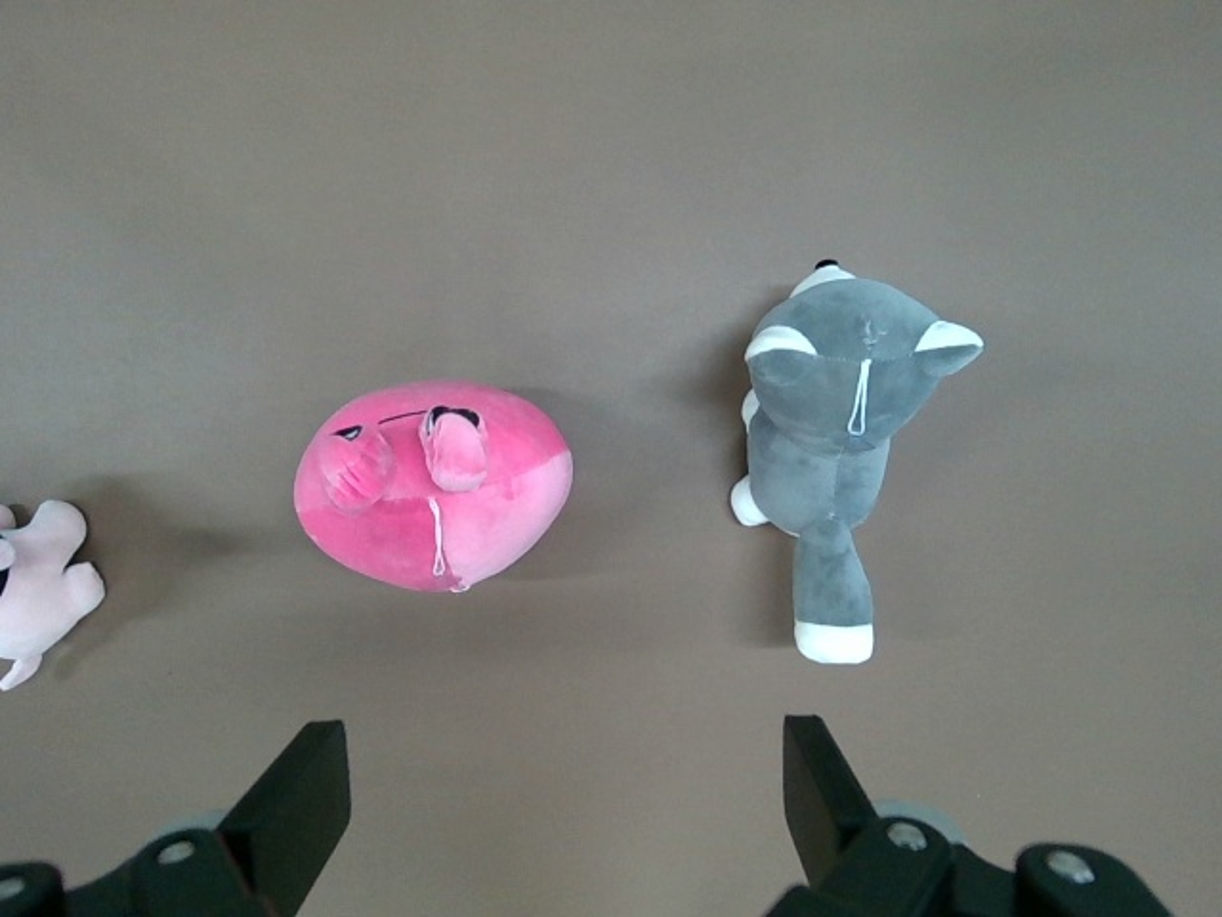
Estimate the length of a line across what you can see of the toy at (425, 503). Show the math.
Actual size ≈ 14.6 cm
Edge pixels: (398, 586), (466, 381)
Size in pixels = √((466 - 398)² + (586 - 381)²) = 216 px
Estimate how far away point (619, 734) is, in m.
0.62
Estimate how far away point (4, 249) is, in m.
0.58
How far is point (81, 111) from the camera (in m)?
0.58
